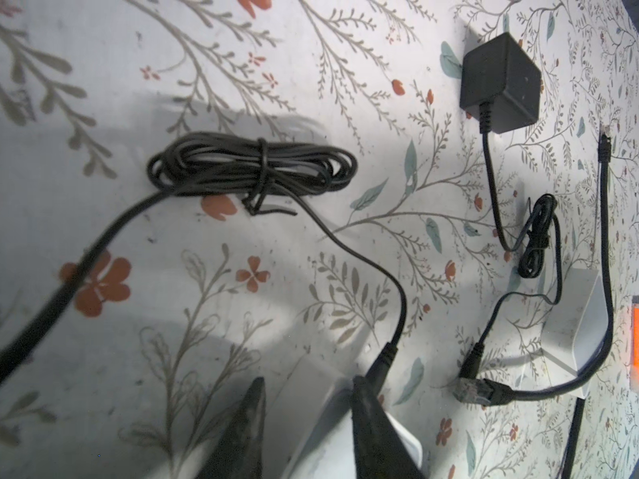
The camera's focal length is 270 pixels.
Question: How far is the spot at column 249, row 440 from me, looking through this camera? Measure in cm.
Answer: 6.8 centimeters

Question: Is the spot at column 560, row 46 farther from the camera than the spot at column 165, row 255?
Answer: yes

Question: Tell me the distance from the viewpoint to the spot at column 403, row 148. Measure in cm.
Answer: 14.6 centimeters

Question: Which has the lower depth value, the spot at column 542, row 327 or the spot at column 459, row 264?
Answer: the spot at column 459, row 264

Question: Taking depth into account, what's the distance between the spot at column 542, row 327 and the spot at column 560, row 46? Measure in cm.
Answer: 25.8 centimeters

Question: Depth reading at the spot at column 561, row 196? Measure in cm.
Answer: 28.2 centimeters

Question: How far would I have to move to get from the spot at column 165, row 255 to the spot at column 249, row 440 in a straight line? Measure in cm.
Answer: 5.5 centimeters

